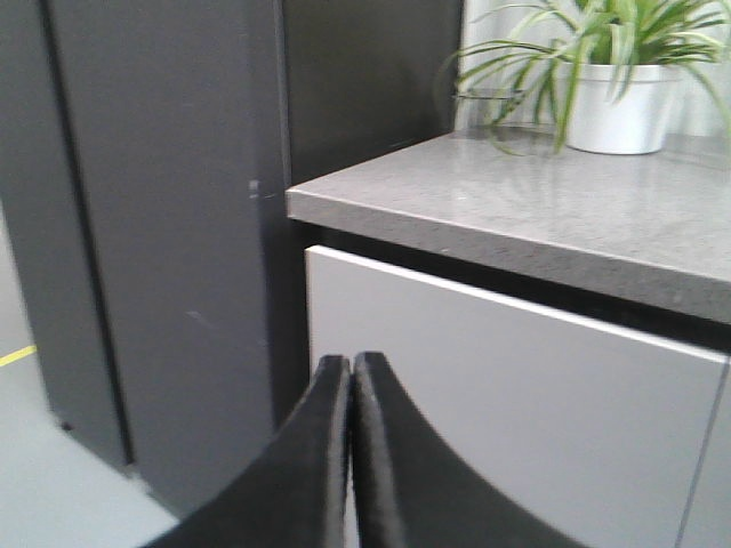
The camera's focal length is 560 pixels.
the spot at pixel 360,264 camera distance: 25 in
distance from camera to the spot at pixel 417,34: 39 in
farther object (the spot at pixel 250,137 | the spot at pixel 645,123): the spot at pixel 645,123
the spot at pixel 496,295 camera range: 23 in
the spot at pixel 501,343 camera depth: 24 in
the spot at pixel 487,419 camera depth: 25 in
